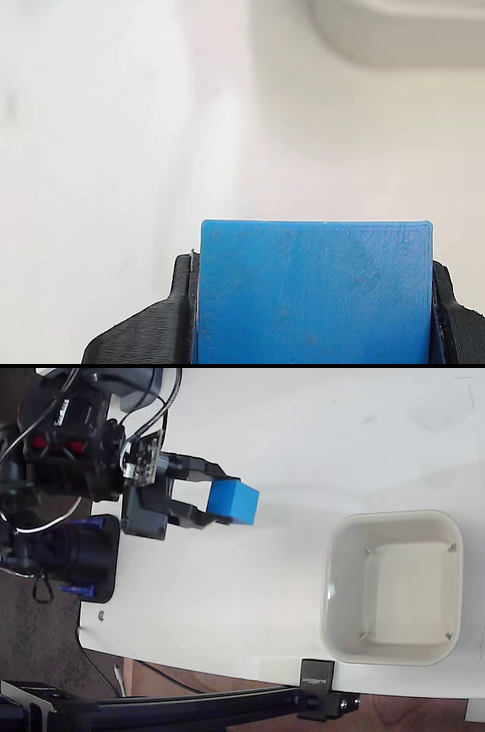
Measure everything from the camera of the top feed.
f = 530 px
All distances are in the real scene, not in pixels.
[INFO] distance from the spot at pixel column 297, row 128 to the spot at pixel column 385, row 59: 7.6 centimetres
[INFO] d(the spot at pixel column 202, row 131, the spot at pixel column 85, row 106): 7.6 centimetres
[INFO] depth to the spot at pixel column 432, row 76: 31.2 centimetres
[INFO] straight-line distance the spot at pixel column 456, row 212 to the spot at pixel column 67, row 13: 28.5 centimetres
[INFO] depth reading for the spot at pixel column 297, row 128: 30.0 centimetres
[INFO] the spot at pixel column 67, row 13 z-depth: 32.1 centimetres
